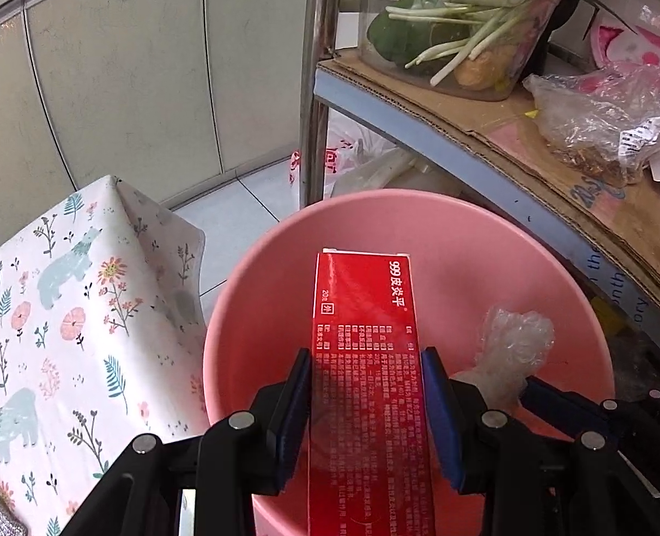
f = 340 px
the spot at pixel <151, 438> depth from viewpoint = 7.1cm
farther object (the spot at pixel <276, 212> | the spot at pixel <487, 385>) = The spot at pixel <276, 212>
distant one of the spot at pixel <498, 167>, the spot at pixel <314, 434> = The spot at pixel <498, 167>
